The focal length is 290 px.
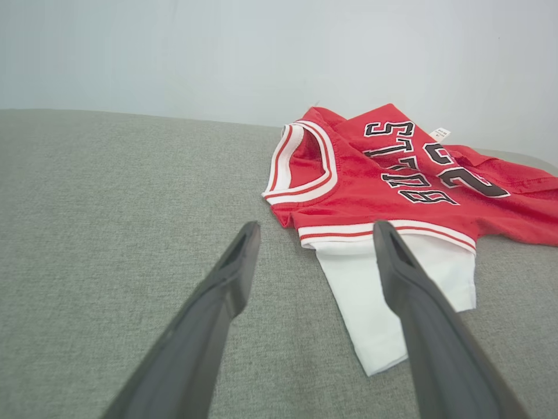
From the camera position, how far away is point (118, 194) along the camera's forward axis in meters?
0.257

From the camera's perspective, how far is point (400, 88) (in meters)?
0.617

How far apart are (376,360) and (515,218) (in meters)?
0.258

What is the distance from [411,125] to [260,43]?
35.2cm

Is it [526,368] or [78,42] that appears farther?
[78,42]

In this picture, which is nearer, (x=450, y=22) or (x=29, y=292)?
(x=29, y=292)

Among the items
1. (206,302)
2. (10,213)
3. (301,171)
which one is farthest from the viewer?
(301,171)

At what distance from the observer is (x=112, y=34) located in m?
0.505

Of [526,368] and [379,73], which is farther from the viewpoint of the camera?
[379,73]

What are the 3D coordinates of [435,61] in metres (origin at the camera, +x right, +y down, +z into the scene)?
(0.344, -0.328, 0.588)

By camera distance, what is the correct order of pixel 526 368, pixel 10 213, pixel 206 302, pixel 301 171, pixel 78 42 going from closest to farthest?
pixel 206 302 → pixel 526 368 → pixel 10 213 → pixel 301 171 → pixel 78 42

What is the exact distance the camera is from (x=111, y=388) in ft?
0.495

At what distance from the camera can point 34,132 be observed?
34.3 centimetres

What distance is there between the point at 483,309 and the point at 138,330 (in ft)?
0.794

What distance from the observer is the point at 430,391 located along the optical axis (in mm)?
58

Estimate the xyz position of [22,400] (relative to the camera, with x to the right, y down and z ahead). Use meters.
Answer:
(-0.121, 0.090, 0.144)

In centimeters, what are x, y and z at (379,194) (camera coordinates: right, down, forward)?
(10.7, -1.6, 29.4)

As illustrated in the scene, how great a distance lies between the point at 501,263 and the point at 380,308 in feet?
0.486

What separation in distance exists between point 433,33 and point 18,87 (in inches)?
31.43

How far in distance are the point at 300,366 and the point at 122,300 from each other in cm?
11.3

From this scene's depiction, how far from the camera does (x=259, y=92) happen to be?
590 millimetres

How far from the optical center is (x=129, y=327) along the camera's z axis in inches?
6.80

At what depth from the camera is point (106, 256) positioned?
20.6 centimetres
